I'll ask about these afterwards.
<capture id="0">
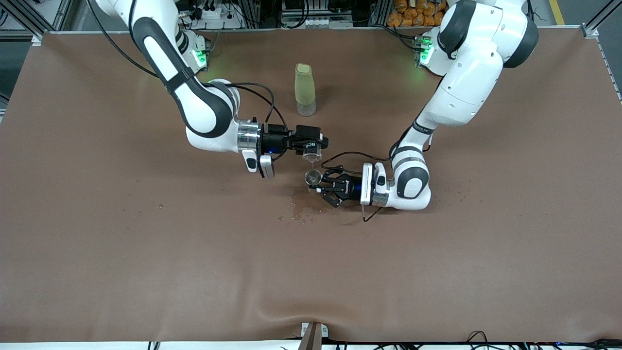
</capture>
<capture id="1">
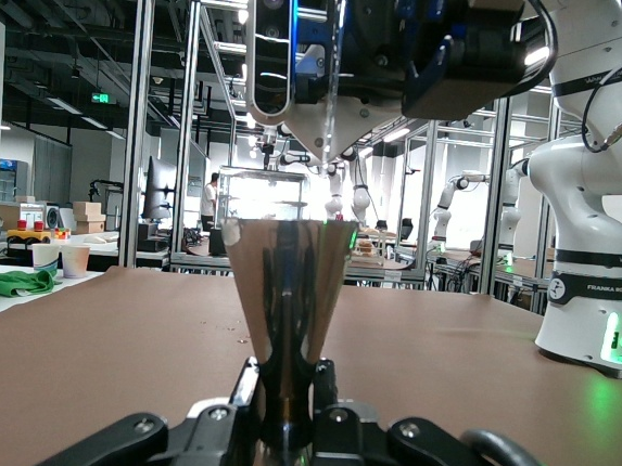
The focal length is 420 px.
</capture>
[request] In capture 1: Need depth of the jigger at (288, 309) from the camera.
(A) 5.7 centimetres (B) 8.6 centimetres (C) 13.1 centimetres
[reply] (C) 13.1 centimetres
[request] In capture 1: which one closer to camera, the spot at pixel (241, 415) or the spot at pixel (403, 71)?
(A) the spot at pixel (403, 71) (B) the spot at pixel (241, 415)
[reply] (B) the spot at pixel (241, 415)
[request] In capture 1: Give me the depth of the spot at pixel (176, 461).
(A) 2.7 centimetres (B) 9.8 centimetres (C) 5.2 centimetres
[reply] (B) 9.8 centimetres
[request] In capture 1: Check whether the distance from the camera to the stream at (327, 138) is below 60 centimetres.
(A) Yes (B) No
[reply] (A) Yes
